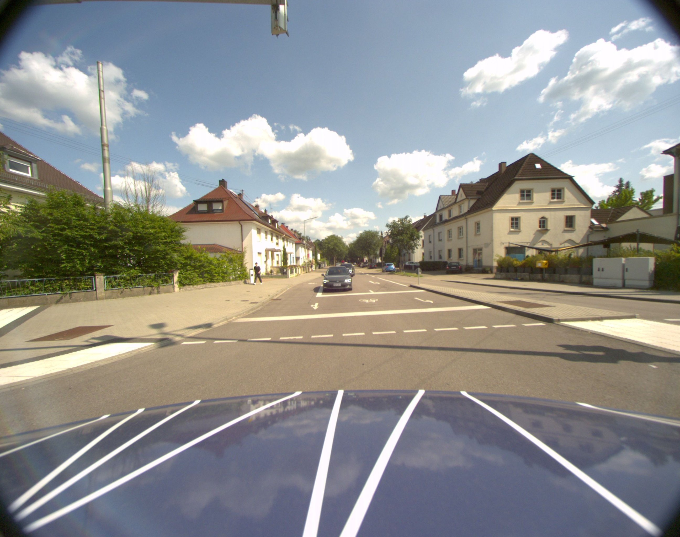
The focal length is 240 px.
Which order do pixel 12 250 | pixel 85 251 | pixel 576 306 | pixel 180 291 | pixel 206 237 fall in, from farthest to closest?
1. pixel 206 237
2. pixel 180 291
3. pixel 85 251
4. pixel 12 250
5. pixel 576 306

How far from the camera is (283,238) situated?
4065 cm

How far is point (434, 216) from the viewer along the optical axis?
152 feet

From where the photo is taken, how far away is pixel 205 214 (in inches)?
1018

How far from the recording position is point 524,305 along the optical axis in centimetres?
781

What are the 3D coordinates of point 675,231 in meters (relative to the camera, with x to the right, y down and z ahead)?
(25.97, -3.03, 18.53)

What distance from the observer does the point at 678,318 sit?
6.28m

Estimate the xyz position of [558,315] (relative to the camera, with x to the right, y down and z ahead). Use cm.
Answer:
(578, 117, 636)

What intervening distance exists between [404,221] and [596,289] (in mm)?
21974

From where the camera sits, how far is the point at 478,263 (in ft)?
94.7

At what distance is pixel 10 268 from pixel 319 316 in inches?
483

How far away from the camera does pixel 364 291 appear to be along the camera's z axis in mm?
14036

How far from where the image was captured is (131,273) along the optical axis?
12.1m

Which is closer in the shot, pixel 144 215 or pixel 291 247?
pixel 144 215

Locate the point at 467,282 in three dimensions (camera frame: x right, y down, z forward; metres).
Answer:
(9.65, 0.83, 18.26)

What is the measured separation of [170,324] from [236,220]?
780 inches

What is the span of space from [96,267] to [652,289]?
1017 inches

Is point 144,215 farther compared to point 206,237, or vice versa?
point 206,237

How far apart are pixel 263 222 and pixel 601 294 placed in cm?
3037

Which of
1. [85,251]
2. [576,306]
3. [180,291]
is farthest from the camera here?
[180,291]

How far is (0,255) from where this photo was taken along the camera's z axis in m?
9.05

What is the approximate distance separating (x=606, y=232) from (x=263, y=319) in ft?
119

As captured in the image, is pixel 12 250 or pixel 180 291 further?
pixel 180 291
